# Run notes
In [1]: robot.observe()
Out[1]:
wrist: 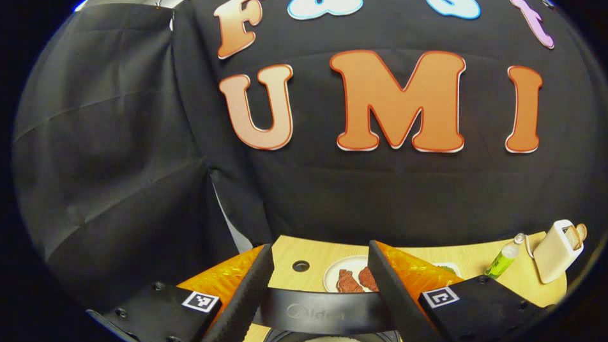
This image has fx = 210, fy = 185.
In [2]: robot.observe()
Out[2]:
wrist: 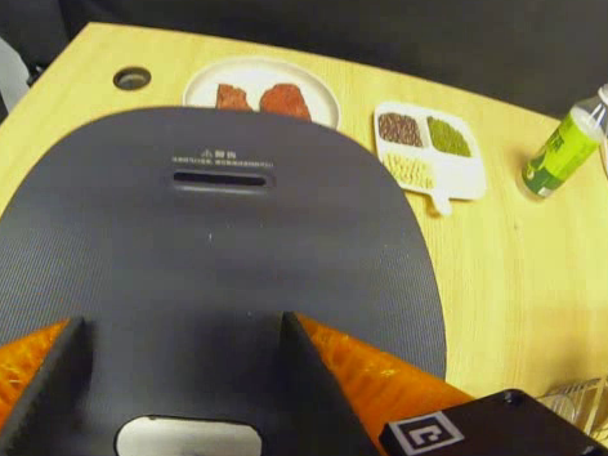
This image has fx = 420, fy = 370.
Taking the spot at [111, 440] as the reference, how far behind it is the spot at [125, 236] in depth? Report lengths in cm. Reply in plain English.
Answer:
The depth gap between the spot at [111, 440] and the farther spot at [125, 236] is 4.8 cm.
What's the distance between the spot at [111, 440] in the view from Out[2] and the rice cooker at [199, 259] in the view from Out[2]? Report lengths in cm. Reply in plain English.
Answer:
The 3D distance between the spot at [111, 440] in the view from Out[2] and the rice cooker at [199, 259] in the view from Out[2] comes to 9.7 cm.
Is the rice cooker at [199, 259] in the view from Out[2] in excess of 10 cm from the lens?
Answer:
yes
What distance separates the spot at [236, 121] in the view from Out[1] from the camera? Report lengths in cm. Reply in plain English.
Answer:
The distance between the lens and the spot at [236, 121] in the view from Out[1] is 73.2 cm.
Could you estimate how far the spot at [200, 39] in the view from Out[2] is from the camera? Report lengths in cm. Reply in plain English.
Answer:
Looking through the camera, the spot at [200, 39] in the view from Out[2] is about 60.3 cm away.
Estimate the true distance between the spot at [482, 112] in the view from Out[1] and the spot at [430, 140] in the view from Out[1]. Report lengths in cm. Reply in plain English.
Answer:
The spot at [482, 112] in the view from Out[1] and the spot at [430, 140] in the view from Out[1] sit about 19.1 cm from each other.
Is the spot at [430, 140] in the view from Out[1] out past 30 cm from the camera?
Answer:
yes
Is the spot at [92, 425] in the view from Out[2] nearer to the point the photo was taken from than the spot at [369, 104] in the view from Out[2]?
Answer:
yes
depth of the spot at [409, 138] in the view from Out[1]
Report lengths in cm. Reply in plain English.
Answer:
Measured from the camera, the spot at [409, 138] in the view from Out[1] is 49.9 cm away.
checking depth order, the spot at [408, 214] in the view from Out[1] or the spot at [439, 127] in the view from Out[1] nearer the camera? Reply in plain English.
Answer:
Depth-wise, of the spot at [408, 214] in the view from Out[1] and the spot at [439, 127] in the view from Out[1], the nearer is the spot at [439, 127] in the view from Out[1].
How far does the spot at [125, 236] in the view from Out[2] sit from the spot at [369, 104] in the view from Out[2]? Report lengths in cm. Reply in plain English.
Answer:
The straight-line distance between the spot at [369, 104] in the view from Out[2] and the spot at [125, 236] in the view from Out[2] is 48.5 cm.
